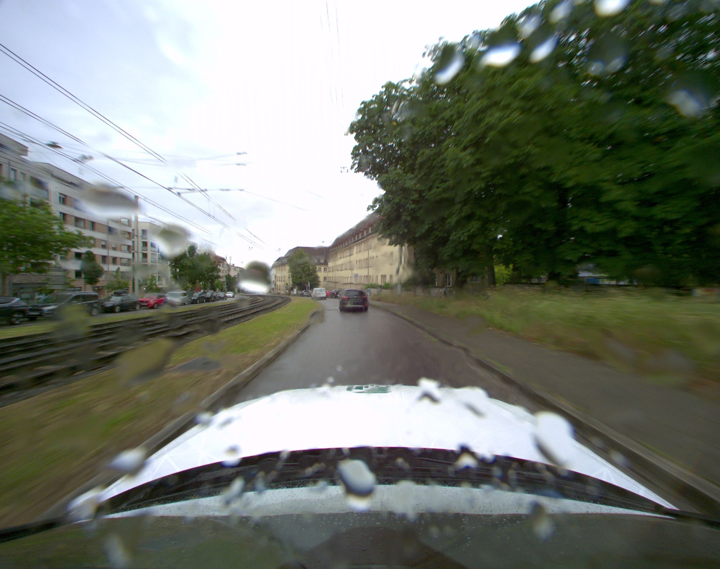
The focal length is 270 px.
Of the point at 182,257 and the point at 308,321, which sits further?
the point at 182,257

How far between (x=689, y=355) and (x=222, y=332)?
419 inches

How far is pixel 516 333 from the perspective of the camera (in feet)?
23.8

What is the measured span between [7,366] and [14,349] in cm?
355

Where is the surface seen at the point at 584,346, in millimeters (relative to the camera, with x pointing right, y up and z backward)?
(4166, -1201, -5127)

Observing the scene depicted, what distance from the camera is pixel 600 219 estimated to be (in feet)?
31.0

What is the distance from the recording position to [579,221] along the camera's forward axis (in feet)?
32.7

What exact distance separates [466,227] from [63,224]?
26.0m

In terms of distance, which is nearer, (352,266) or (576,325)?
(576,325)

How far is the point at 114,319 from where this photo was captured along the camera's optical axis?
13.8m

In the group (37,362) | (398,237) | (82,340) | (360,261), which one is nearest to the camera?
(37,362)

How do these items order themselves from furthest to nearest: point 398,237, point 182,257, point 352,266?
point 352,266
point 182,257
point 398,237

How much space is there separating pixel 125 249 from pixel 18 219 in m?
61.7

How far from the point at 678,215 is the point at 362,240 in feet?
183

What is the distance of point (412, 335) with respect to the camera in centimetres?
849

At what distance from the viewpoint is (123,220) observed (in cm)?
5911

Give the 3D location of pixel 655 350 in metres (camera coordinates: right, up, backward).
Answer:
(4.74, -1.08, -4.40)

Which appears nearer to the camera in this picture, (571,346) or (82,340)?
(571,346)

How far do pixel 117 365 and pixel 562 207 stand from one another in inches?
627

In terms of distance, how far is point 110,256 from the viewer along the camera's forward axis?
5314 cm

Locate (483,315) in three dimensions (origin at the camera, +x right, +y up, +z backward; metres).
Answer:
(4.20, -1.14, -9.53)

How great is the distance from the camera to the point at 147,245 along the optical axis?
222ft

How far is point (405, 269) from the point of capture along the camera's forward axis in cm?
4181
